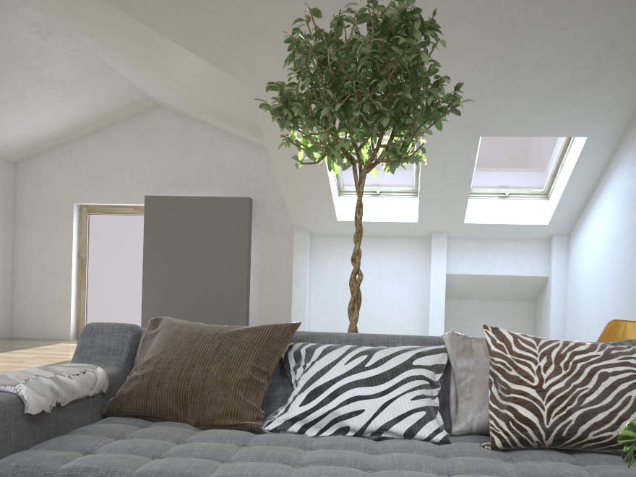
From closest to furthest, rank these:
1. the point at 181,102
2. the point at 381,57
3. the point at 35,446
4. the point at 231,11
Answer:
the point at 35,446
the point at 381,57
the point at 231,11
the point at 181,102

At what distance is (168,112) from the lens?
10253mm

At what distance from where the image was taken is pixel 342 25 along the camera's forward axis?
263 cm

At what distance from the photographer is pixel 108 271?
10.4 meters

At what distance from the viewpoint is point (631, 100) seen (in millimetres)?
5907

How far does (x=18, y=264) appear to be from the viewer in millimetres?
10385

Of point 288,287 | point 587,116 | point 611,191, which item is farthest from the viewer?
point 288,287

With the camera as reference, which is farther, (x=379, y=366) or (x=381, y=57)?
(x=381, y=57)

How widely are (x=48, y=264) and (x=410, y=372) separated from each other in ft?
31.4

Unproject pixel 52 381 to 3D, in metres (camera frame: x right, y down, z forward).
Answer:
(-0.72, 0.39, 1.74)

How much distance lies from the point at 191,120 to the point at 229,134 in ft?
2.07

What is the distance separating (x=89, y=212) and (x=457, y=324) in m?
6.03

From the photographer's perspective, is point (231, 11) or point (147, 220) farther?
point (147, 220)

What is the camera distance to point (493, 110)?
622 cm

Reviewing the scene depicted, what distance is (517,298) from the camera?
360 inches

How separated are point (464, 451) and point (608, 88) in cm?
507

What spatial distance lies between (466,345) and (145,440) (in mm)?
999

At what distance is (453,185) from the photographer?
745 cm

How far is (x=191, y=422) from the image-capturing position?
1906 millimetres

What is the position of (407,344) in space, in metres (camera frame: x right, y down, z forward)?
(0.30, 0.36, 2.13)

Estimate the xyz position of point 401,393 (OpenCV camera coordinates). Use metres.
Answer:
(0.24, 0.45, 1.81)

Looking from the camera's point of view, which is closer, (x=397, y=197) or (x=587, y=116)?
(x=587, y=116)

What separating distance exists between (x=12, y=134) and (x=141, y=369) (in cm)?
864
